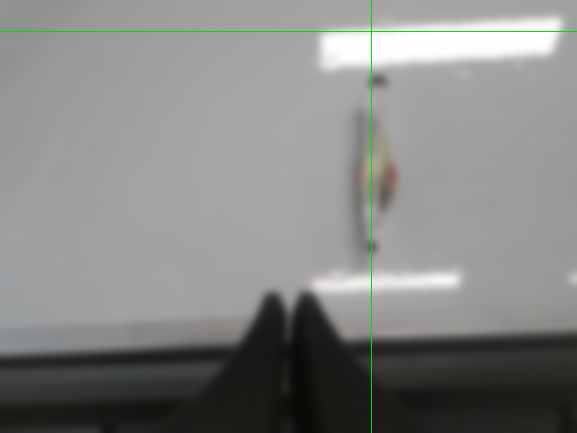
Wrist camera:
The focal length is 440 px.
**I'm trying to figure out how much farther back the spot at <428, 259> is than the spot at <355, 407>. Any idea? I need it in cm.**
27.2

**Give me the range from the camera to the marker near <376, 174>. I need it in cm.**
33.0

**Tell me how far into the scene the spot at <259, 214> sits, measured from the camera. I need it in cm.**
34.7

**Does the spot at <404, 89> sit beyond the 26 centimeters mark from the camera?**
yep

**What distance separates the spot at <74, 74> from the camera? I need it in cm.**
37.7

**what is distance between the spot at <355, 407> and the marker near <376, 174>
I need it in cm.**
27.3

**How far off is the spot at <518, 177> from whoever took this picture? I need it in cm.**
35.6

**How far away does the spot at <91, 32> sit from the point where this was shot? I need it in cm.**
38.7

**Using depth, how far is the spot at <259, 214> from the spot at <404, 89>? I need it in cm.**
16.1

